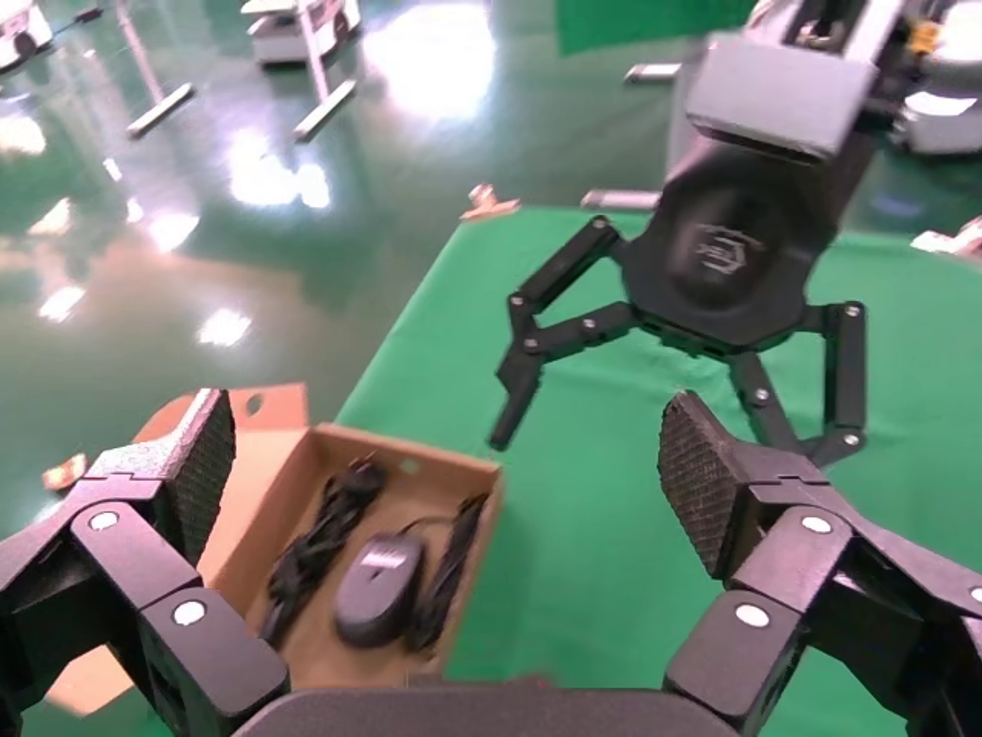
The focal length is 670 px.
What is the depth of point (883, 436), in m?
0.556
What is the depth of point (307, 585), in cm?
53.2
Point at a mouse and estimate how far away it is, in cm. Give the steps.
Location: (376, 588)
Edge pixels: (362, 647), (390, 535)
Size in pixels = √((390 - 362)² + (647 - 535)²) = 115 px
Real size ≈ 8.6 cm
Distance = focal length · real size / size in pixels = 670 · 8.6 / 115 = 50.1 cm
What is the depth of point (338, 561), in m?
0.556
